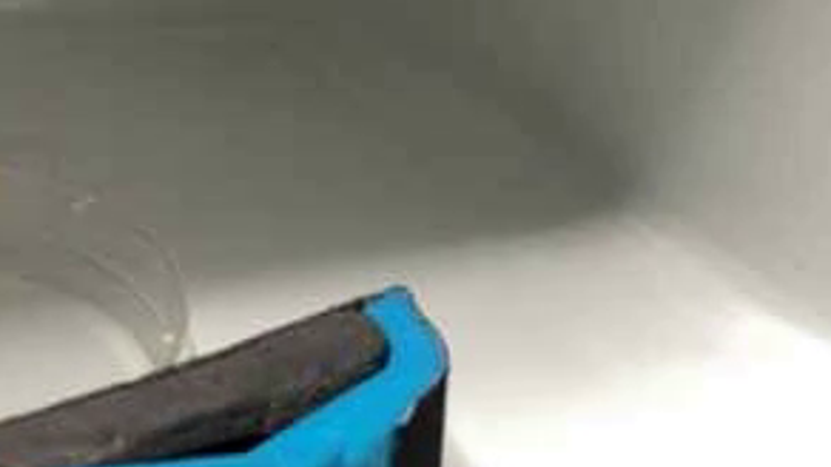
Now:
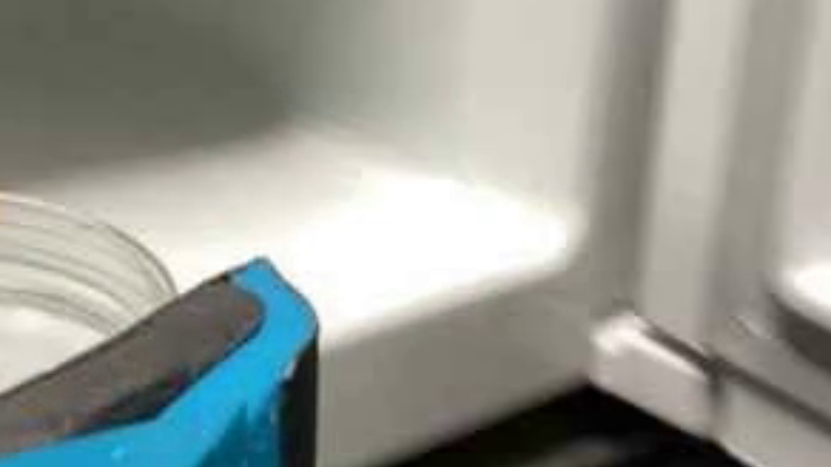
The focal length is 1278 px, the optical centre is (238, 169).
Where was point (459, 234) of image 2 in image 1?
out of view
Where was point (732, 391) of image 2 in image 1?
out of view
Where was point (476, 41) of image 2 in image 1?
out of view
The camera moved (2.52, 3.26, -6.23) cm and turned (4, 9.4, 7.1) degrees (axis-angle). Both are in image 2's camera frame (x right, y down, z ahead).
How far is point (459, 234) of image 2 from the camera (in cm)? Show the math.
Match in image 1: out of view, so can't triangulate
Depth by eye ≈ 25.8 cm
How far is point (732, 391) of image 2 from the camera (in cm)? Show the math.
Match in image 1: out of view, so can't triangulate
Depth by eye ≈ 25.7 cm
